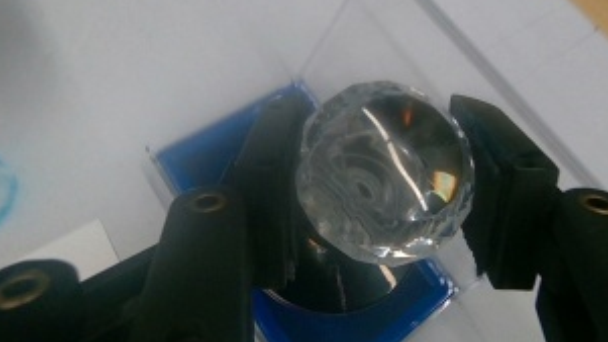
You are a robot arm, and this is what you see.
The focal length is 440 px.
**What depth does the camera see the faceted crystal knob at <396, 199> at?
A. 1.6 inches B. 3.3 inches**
B

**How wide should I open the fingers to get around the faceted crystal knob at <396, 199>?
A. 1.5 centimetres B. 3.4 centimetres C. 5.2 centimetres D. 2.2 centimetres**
B

